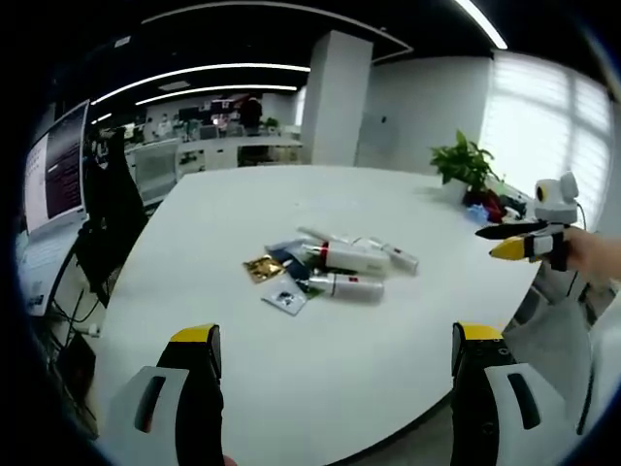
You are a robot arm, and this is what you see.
Let's figure out how wide the smaller white bottle @ (335, 254) is. Answer in m.

~0.042m

depth of the smaller white bottle @ (335, 254)
Answer in m.

~0.364m

what depth is the white pillar @ (337, 84) at
Answer in m.

~2.196m

In this picture, how far from the camera is the potted plant @ (462, 165) (m)?

~0.799m

Now find how far the potted plant @ (462, 165) is from the white pillar @ (337, 84). Answer in m.

~2.278m

Actual length of the smaller white bottle @ (335, 254), please. Answer in m.

~0.162m

